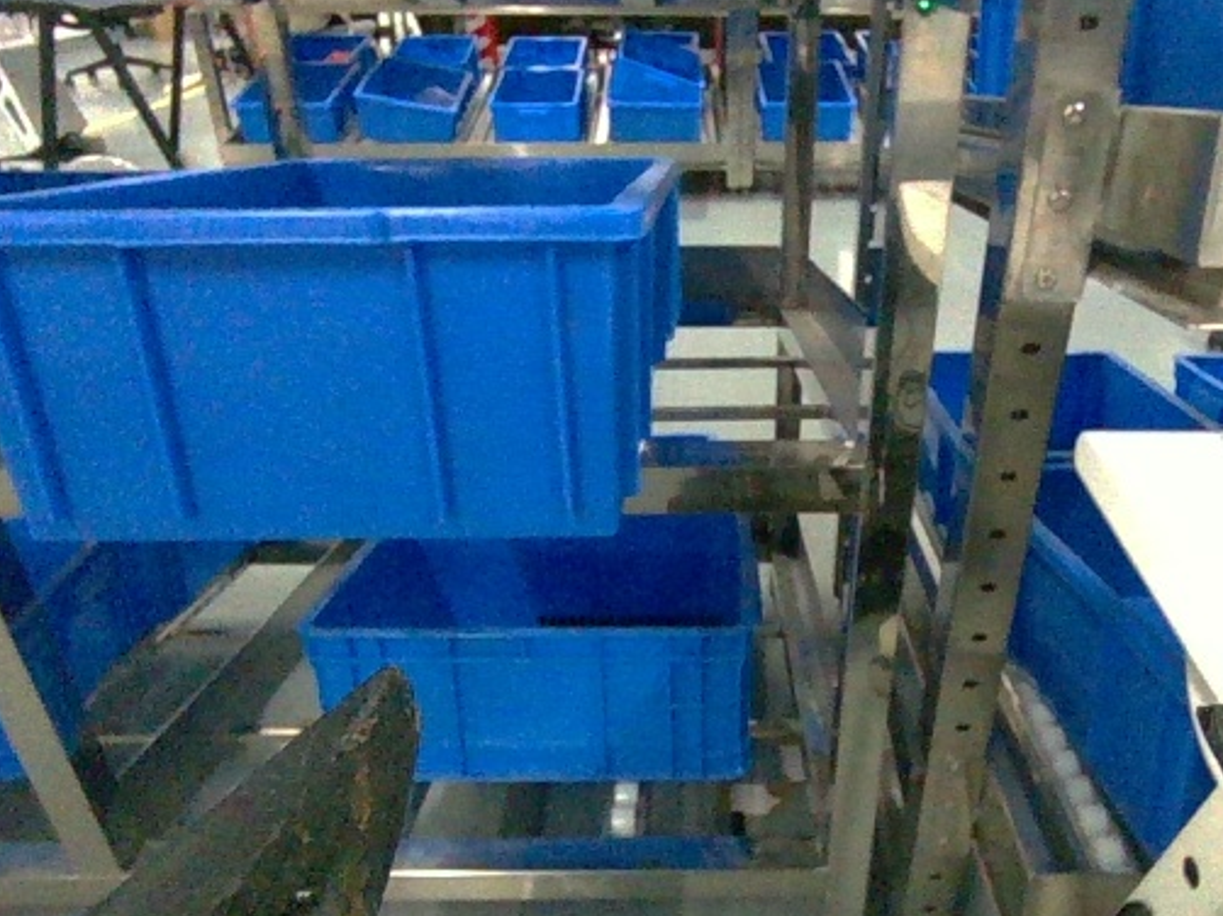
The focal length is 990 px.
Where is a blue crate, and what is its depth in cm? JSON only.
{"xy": [561, 658], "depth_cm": 90.6}
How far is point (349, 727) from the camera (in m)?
0.09
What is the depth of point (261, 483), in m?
0.51
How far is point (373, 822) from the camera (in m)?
0.09
